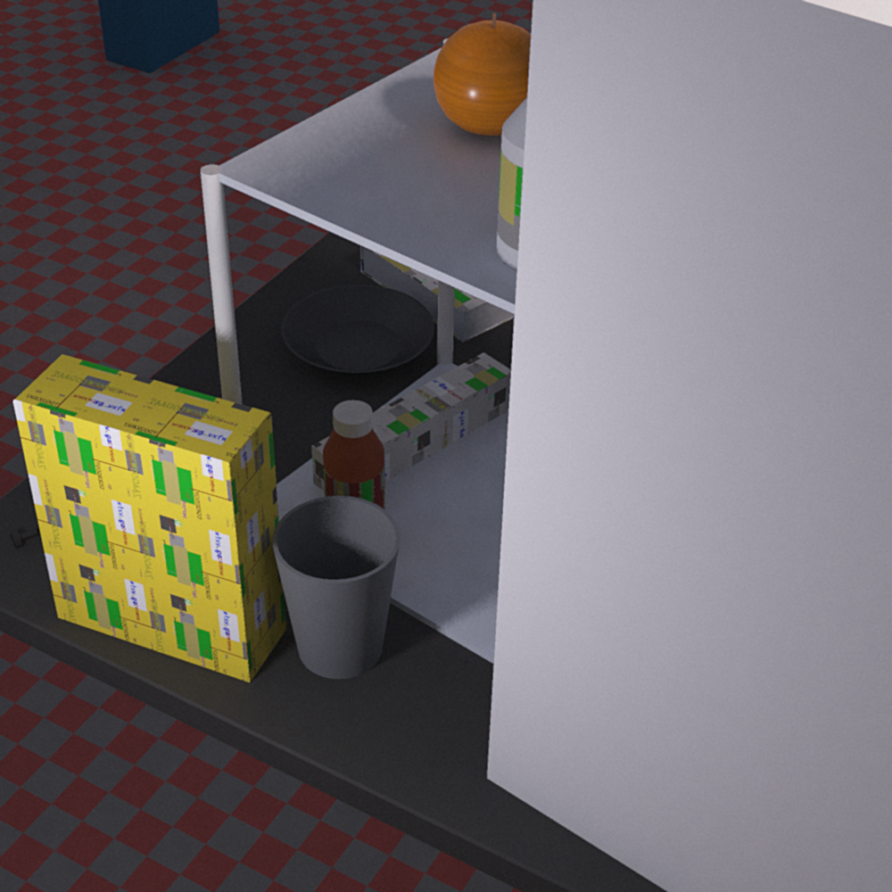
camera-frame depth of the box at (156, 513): 1026mm
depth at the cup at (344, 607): 1045mm
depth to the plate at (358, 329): 1446mm
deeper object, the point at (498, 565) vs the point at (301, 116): the point at (301, 116)
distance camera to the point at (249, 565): 1042mm
